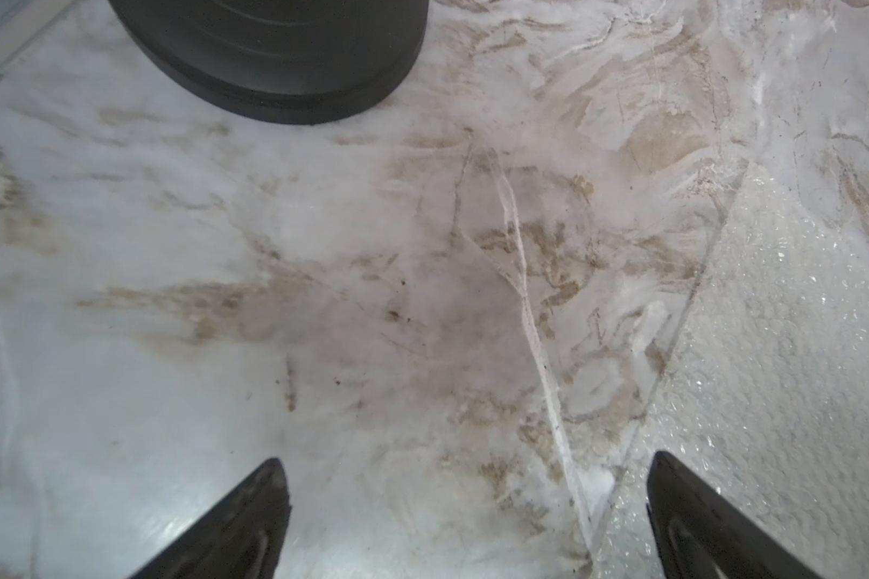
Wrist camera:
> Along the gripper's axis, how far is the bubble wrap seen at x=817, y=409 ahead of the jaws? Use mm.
87
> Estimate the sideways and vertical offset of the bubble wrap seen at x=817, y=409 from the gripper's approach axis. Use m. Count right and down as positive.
0.200, 0.071
